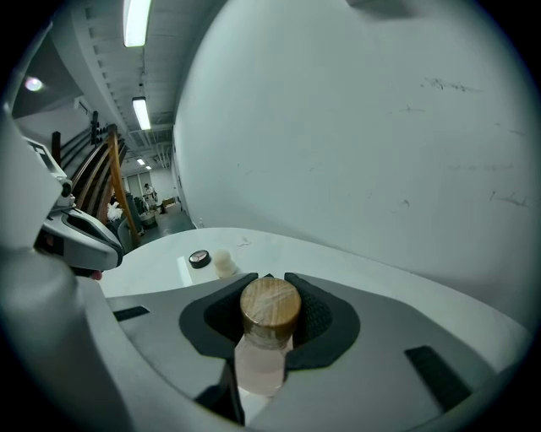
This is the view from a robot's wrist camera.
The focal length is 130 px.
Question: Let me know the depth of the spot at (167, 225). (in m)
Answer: approximately 3.114 meters

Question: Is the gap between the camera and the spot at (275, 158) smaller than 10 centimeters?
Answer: no

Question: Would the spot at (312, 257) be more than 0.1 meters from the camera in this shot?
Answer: yes

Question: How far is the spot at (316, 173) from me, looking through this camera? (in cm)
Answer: approximately 25.6 centimeters

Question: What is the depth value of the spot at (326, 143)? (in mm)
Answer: approximately 219 millimeters

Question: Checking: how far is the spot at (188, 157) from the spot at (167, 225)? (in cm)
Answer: approximately 298.5 centimeters

